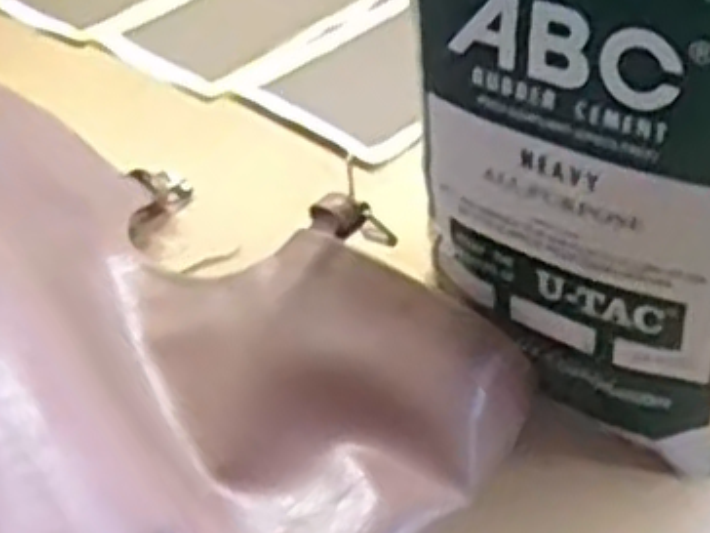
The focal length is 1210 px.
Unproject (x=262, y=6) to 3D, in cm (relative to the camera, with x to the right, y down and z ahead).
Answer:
(-6.9, -19.4, 89.2)

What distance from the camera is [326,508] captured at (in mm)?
460

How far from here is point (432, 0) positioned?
17.58 inches

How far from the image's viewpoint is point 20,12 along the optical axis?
3.017 ft

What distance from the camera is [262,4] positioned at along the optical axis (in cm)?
89.1

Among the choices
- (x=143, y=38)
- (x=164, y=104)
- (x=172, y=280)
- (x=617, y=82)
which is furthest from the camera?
(x=143, y=38)

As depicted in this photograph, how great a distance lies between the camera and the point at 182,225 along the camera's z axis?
0.674 metres

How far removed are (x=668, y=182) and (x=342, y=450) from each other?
6.38 inches

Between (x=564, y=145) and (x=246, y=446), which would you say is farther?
(x=246, y=446)

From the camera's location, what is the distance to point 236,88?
76.2cm

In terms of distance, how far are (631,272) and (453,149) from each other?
85 millimetres

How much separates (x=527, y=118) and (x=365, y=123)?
393mm

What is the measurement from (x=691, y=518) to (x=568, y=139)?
167 millimetres

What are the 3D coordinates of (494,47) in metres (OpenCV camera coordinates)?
(0.051, -0.079, 0.438)

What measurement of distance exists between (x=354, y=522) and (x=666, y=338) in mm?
138

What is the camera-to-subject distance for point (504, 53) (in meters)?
0.434

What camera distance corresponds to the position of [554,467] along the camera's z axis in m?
0.511

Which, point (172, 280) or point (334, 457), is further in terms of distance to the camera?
point (172, 280)

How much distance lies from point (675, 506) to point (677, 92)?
183mm

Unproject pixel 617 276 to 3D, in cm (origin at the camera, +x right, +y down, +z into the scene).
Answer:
(9.9, 0.3, 46.0)

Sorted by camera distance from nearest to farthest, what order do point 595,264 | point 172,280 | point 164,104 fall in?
point 595,264 < point 172,280 < point 164,104

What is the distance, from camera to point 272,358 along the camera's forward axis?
0.500 metres
